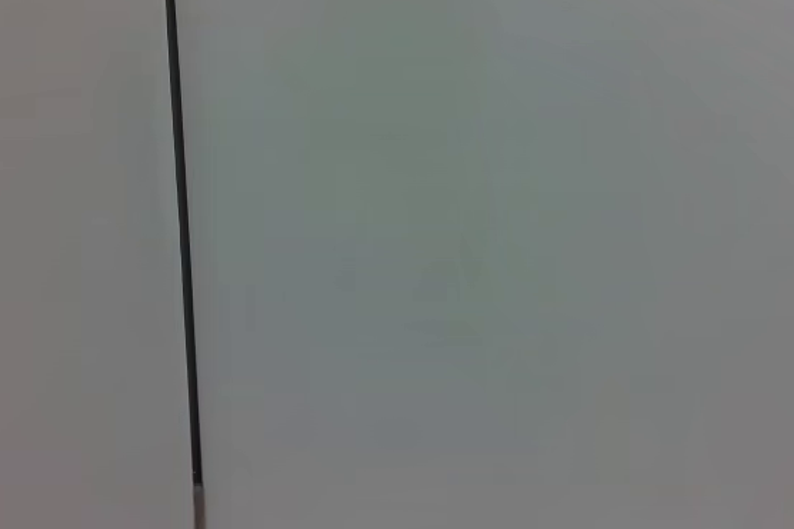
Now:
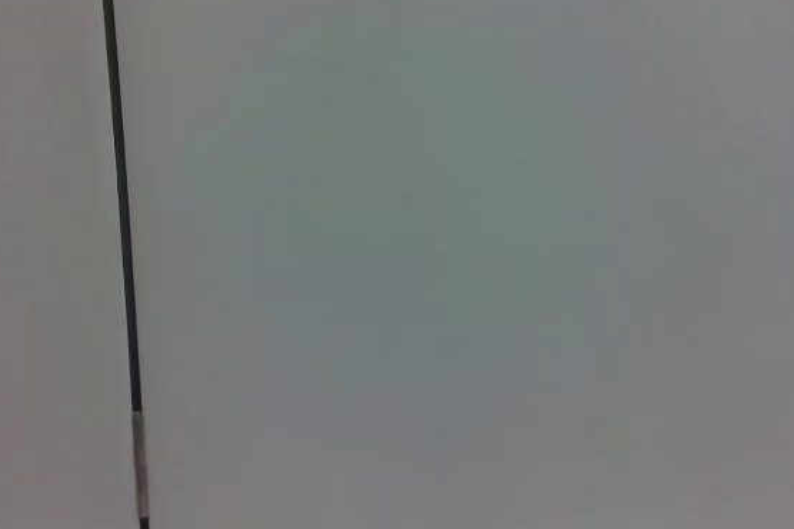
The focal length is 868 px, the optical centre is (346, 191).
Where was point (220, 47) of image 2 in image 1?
[283, 122]
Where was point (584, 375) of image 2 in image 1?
[650, 452]
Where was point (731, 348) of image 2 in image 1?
out of view
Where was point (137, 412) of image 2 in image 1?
[198, 485]
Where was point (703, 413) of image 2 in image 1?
[772, 493]
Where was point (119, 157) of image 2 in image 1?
[183, 230]
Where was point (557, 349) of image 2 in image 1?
[621, 426]
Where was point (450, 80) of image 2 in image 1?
[509, 153]
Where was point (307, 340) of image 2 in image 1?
[367, 414]
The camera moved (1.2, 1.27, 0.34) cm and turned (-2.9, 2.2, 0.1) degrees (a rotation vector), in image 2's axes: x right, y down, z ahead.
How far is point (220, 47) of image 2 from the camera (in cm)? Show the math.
In image 1: (283, 122)
Lens distortion: small
With the camera's turn undone = (283, 122) rotated by (2.9, -2.2, -0.1) degrees = (249, 77)
Parallax in y = 77 - 47 = 30 px
Pixels from centre = 77 - 191 = -114 px
Depth = (focal length · move down - pixels from centre · move ahead) / parallax = (868 · 1.27 - (-114) · 0.34) / 30 = (1102.36 - (-38.76)) / 30 = 1141.12 / 30 = 38.0 cm
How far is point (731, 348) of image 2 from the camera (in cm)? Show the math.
In image 1: out of view, so can't triangulate
Depth ≈ 41.2 cm
